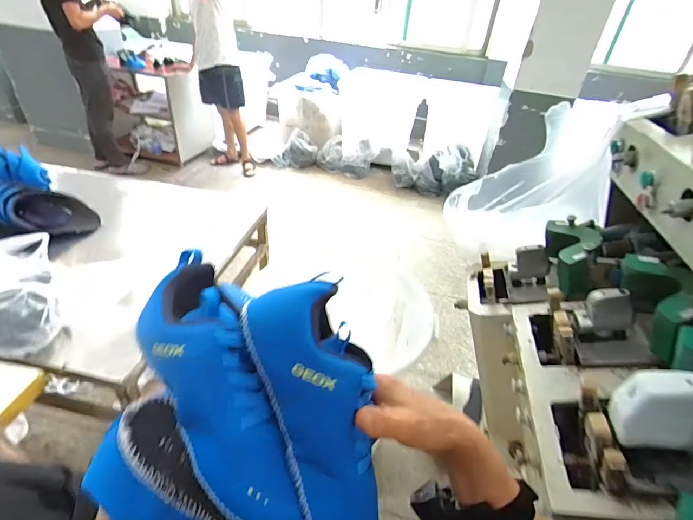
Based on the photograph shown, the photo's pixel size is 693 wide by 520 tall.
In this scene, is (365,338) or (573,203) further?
(365,338)

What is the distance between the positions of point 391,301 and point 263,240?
560 millimetres

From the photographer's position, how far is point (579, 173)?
3.753 ft

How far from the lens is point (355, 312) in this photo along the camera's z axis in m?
1.67

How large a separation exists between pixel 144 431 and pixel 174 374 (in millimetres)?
45

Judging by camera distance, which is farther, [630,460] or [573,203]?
[573,203]

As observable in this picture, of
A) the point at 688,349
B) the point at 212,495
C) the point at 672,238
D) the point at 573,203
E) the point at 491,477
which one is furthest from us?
the point at 573,203

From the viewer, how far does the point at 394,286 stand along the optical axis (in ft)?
4.87

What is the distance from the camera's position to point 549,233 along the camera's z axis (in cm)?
114.5

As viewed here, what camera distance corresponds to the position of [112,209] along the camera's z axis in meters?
2.52

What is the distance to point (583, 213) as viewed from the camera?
1.12m

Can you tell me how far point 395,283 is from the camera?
58.35 inches

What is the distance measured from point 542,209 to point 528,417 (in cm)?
69.3

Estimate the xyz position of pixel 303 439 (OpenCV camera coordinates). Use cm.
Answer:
(-3.1, 13.0, 27.4)

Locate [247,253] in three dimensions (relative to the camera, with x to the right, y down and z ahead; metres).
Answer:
(-0.366, -0.023, 1.397)

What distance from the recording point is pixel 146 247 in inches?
93.82

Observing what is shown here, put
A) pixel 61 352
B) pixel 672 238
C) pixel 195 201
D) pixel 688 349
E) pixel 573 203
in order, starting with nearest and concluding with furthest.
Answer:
pixel 688 349 → pixel 672 238 → pixel 61 352 → pixel 573 203 → pixel 195 201

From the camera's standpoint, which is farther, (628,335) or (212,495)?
(628,335)

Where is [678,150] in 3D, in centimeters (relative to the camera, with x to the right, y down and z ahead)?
(70.4, -23.1, 80.4)

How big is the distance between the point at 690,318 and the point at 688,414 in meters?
0.19

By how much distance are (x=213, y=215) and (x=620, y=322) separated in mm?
2304

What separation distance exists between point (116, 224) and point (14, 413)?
2.04 meters

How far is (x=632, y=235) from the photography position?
3.398 ft
